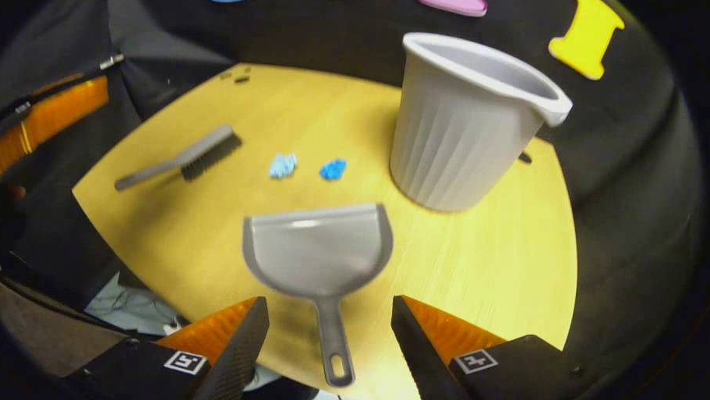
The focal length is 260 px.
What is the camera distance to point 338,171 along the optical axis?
1.394ft

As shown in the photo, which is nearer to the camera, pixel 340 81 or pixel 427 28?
pixel 427 28

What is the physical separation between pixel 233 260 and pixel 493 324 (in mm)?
404

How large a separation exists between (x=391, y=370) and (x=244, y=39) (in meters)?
1.020

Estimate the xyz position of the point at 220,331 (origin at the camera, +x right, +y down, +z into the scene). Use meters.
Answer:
(-0.062, 0.073, 0.091)

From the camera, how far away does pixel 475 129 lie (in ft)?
0.783

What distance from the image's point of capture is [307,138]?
492mm

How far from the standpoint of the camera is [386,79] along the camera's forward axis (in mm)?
629

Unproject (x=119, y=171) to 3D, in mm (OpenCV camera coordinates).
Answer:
(-573, -77, 402)

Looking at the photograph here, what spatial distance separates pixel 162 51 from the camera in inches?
22.41

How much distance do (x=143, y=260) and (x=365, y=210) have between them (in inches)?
15.45

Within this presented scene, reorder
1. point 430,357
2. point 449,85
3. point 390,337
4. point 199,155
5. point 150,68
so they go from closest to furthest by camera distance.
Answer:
point 430,357 < point 449,85 < point 390,337 < point 199,155 < point 150,68

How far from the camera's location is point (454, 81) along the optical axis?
20.1cm

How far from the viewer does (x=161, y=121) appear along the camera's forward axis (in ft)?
1.722

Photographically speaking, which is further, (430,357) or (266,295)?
(266,295)

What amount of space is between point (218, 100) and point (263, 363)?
0.720 metres

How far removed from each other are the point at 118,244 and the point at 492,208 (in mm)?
711

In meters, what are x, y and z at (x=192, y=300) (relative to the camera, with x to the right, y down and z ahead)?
(-0.227, 0.167, 0.272)

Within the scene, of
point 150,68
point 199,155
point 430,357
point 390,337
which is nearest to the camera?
point 430,357

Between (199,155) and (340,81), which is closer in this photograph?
(199,155)

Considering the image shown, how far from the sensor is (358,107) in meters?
0.572

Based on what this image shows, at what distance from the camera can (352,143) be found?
49.2cm

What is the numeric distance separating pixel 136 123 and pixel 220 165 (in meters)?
0.755
